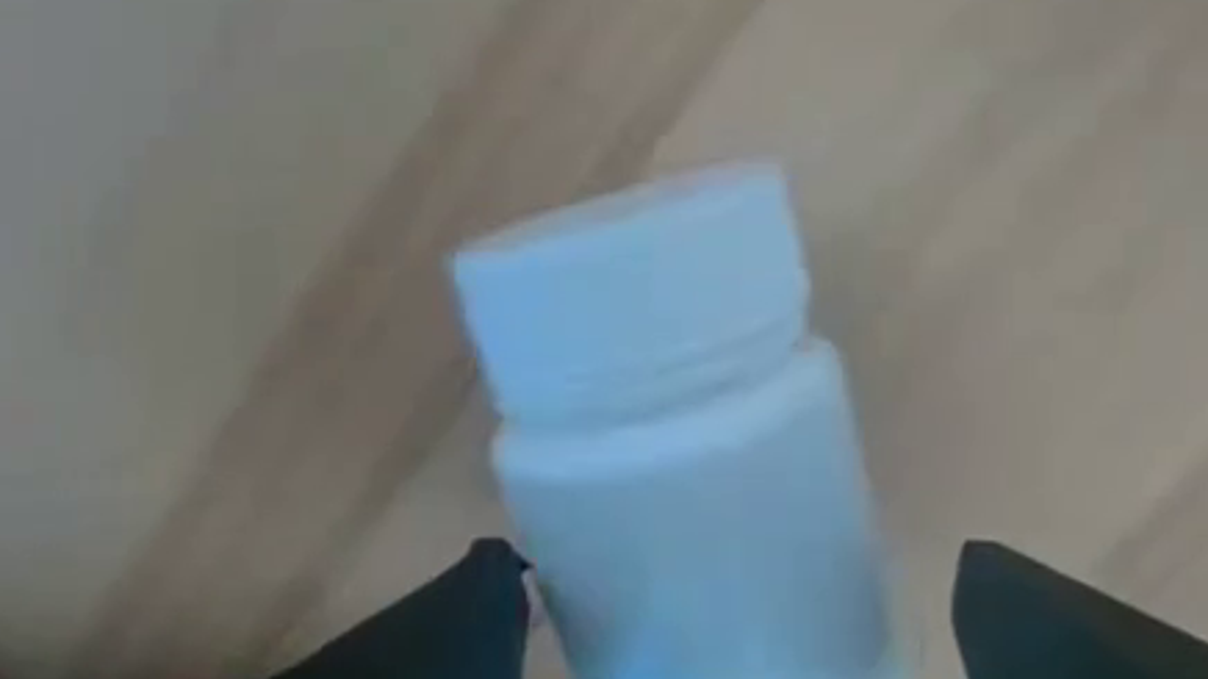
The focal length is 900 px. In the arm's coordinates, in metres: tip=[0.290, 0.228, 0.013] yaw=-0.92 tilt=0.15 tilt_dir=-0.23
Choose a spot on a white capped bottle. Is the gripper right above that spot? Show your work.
White capped bottle: pixel (696, 558)
Spot straight below the gripper: (739, 611)
Gap right in the image ~ -0.008 m
Gap up in the image ~ 0.014 m
Image right, in the arm's axes = (cos(yaw), sin(yaw)) = (cos(-0.92), sin(-0.92)) = (0.606, -0.796)
Image up, in the arm's axes = (-sin(yaw), cos(yaw)) = (0.796, 0.606)
Move = gap right * image right + gap up * image up = -0.008 * (0.606, -0.796) + 0.014 * (0.796, 0.606) = (0.006, 0.015) m
Goal = tip + move = (0.290, 0.228) + (0.006, 0.015) = (0.296, 0.243) m
Length of the move = sqrt(0.006**2 + 0.015**2) = 0.016 m
Lined up (within 0.02 m)? 0.016 < 0.02, so yes
